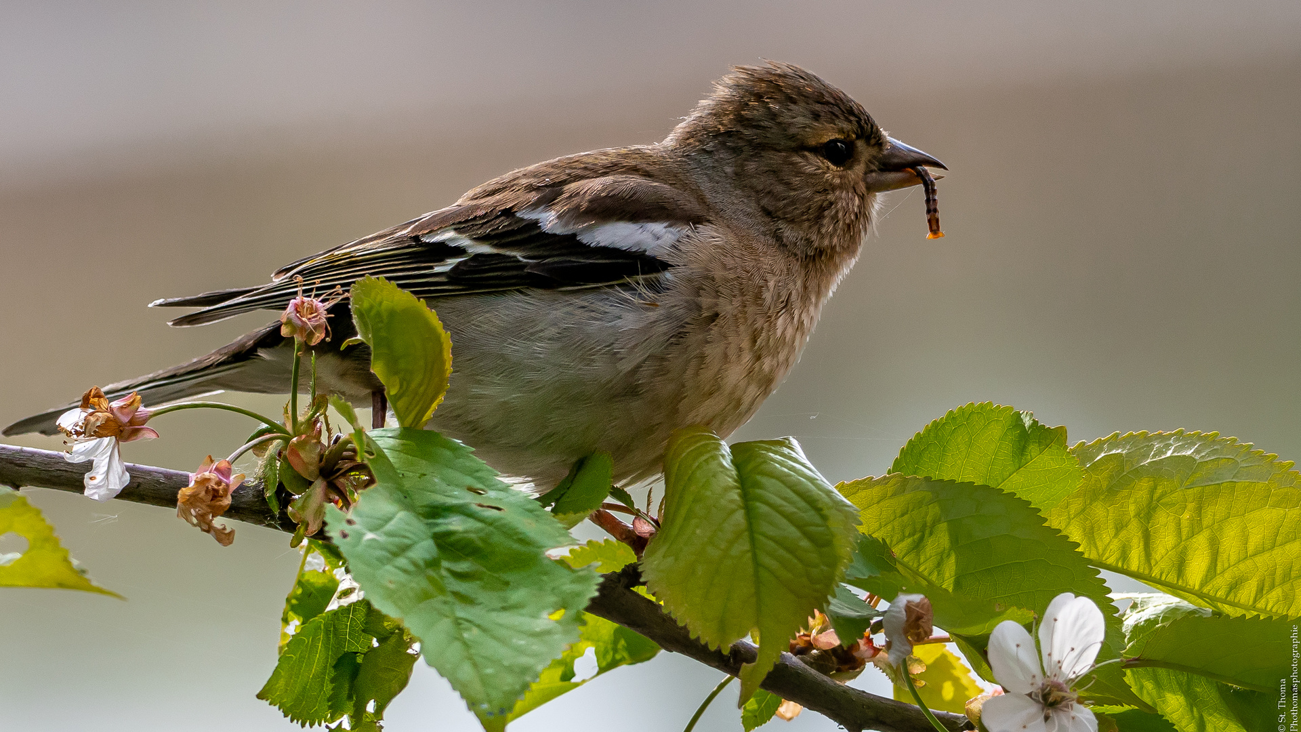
(1) From this vantage point, how far off is the white blossom at (103, 438)?
Solution: 7.8 in
(2) Is pixel (425, 545) more distant from the camera than 3 in?
Solution: Yes
(3) Please tell me the depth of the green leaf at (977, 560) as seen from the camera.
Solution: 7.7 in
(4) I want to know how far the withered flower at (324, 477) is from the camera.
Solution: 7.4 in
(5) What's the depth of pixel (1263, 507) in this frame?
Solution: 8.0 in
(6) What's the depth to pixel (1048, 628)?
Solution: 7.4 in
(7) From the camera, how far is pixel (907, 519)?
Solution: 7.8 in
(8) The withered flower at (324, 477) to the white blossom at (103, 438), how far?
Solution: 1.5 in
